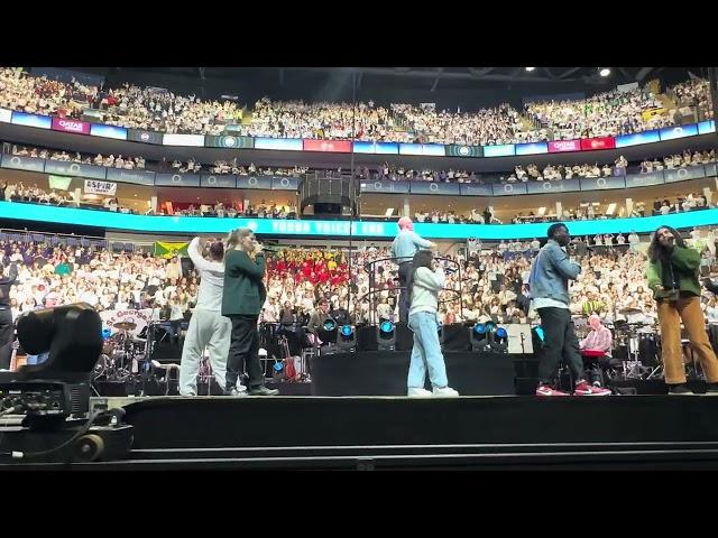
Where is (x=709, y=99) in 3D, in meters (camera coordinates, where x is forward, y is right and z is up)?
(24.42, 15.19, 7.37)

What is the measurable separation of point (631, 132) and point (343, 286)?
16.9 metres

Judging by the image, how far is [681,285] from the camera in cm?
484

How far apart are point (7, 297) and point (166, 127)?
65.9 ft

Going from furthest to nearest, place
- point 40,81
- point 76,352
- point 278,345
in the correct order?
point 40,81 > point 278,345 > point 76,352

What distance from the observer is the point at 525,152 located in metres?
26.0

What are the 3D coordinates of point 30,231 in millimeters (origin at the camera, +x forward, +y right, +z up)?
(20234, -11783, 1349)

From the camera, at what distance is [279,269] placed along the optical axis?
19547mm

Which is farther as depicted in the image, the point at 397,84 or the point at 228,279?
the point at 397,84

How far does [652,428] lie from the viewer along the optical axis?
151 inches

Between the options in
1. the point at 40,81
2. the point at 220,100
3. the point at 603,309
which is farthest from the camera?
the point at 220,100

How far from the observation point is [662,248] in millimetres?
4895

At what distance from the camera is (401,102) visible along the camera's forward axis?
3020 cm

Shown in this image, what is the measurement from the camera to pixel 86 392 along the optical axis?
129 inches

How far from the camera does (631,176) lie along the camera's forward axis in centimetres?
2495

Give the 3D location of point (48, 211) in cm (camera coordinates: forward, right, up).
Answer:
(2092, -1152, 215)

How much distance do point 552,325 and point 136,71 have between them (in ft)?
94.2

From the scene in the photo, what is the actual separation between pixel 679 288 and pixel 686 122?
23.5m

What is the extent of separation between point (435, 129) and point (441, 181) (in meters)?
3.29

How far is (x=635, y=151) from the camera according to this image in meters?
26.0

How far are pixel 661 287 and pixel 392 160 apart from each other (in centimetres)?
2245

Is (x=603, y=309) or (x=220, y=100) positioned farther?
(x=220, y=100)

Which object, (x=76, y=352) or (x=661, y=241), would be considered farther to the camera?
(x=661, y=241)
